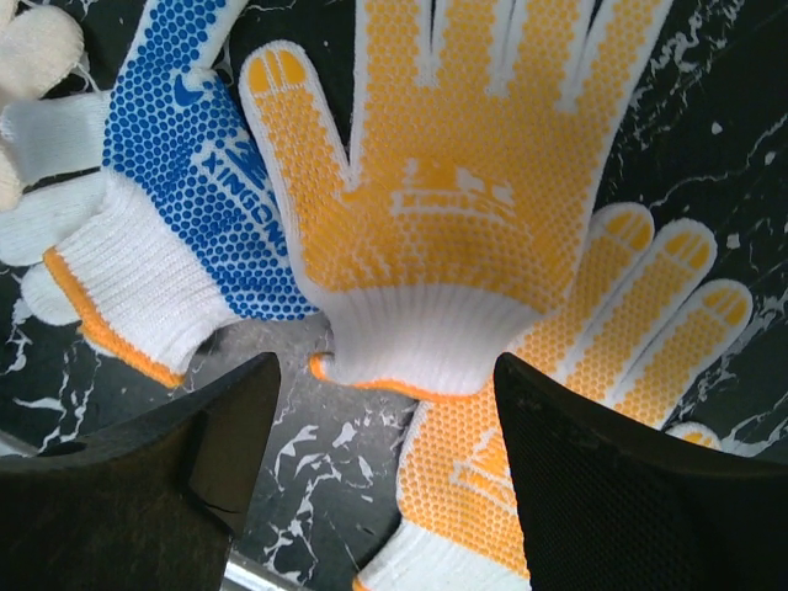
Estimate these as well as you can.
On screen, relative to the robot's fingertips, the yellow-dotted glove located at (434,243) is higher.
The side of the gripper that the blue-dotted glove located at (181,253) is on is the left.
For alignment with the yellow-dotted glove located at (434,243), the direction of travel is right.
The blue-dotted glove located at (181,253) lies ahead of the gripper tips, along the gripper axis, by 0.054 metres.
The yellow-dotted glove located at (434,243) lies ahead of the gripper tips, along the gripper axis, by 0.042 metres.
